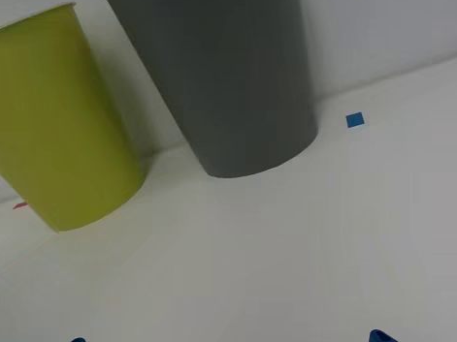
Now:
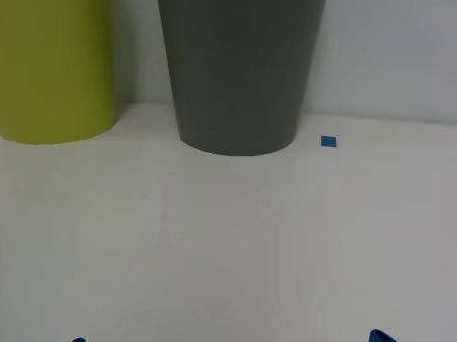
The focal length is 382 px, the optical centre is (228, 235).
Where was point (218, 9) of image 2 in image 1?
[189, 41]
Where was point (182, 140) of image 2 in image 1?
[209, 174]
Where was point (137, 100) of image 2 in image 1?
[160, 149]
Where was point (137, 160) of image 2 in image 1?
[169, 209]
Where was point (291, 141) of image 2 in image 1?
[315, 135]
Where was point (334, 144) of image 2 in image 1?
[361, 121]
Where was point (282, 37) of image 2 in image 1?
[262, 39]
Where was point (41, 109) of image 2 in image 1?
[73, 194]
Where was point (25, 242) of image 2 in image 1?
[83, 326]
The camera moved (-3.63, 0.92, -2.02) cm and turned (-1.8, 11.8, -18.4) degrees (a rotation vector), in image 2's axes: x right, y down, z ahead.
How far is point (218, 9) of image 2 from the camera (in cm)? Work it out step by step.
Match in image 1: (189, 41)
Lens distortion: small
Corrected for the turn = (189, 41) rotated by (1.8, -11.8, 18.4) degrees = (176, 5)
Shift in x = 176 − 218 = -42 px
Pixels from centre = 176 − 228 = -52 px
Depth = (focal length × move right − pixels from centre × move ahead) ÷ shift = (382 × (-3.63) − (-52) × (-2.02)) ÷ (-42) = (-1386.66 − 105.04) ÷ (-42) = -1491.7 ÷ (-42) = 35.5 cm
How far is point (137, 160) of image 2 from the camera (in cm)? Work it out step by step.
Match in image 1: (169, 209)
Lens distortion: small
Corrected for the turn = (169, 209) rotated by (1.8, -11.8, 18.4) degrees = (100, 164)
Shift in x = 100 − 137 = -37 px
Pixels from centre = 100 − 228 = -128 px
Depth = (focal length × move right − pixels from centre × move ahead) ÷ shift = (382 × (-3.63) − (-128) × (-2.02)) ÷ (-37) = (-1386.66 − 258.56) ÷ (-37) = -1645.22 ÷ (-37) = 44.5 cm
